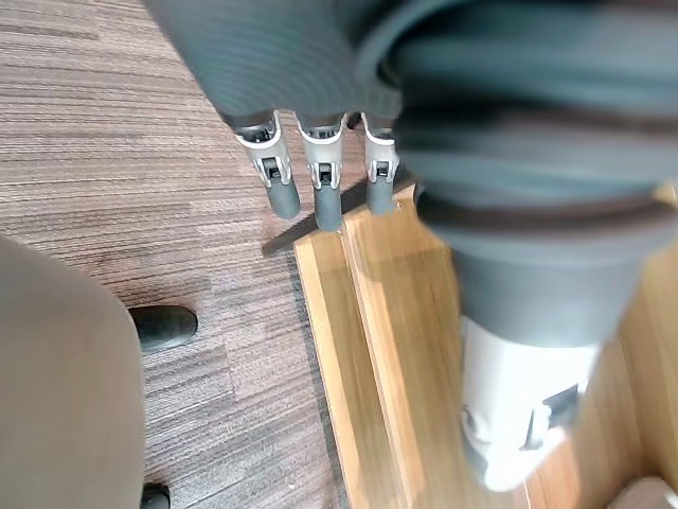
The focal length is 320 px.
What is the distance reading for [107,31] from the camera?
50.8 centimetres

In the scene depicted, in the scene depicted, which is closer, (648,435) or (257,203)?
(648,435)

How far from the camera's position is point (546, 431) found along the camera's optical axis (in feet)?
0.223

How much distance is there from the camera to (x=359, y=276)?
37.0 cm

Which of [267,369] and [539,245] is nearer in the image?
[539,245]

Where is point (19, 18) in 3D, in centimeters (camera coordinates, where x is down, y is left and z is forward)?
(-35.7, 48.5, 45.1)

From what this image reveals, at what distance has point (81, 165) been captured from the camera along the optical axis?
475 millimetres

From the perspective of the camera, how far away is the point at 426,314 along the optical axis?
14.63 inches

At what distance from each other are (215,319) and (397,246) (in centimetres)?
35.3

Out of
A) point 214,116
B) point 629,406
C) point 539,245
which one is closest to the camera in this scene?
point 539,245

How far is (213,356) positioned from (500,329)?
0.558 meters

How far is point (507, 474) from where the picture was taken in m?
0.074

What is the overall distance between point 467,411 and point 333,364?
48.2cm

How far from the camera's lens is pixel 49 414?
0.420ft

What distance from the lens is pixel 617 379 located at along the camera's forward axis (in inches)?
11.47

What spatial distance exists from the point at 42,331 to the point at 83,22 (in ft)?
1.974

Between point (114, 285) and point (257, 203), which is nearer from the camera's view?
point (114, 285)

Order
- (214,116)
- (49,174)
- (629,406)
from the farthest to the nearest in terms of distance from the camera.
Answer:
(214,116) → (49,174) → (629,406)

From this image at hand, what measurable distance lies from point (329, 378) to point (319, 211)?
428 mm

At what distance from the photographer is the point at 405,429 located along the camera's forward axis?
0.356m

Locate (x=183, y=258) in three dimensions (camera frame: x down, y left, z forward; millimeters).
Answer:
(-7, 274, 529)

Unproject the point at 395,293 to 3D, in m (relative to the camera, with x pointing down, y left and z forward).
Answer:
(0.035, -0.053, 0.364)

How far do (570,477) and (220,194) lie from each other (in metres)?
0.587
